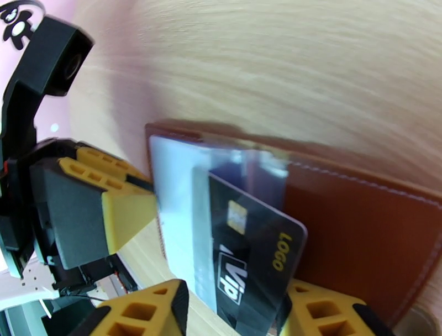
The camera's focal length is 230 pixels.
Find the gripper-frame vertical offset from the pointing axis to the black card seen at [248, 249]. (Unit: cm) 2.4 cm up.
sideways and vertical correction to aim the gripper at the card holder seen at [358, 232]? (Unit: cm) 3.9 cm right, then 3.9 cm up.
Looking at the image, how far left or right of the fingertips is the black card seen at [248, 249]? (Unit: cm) 0.5 cm right.
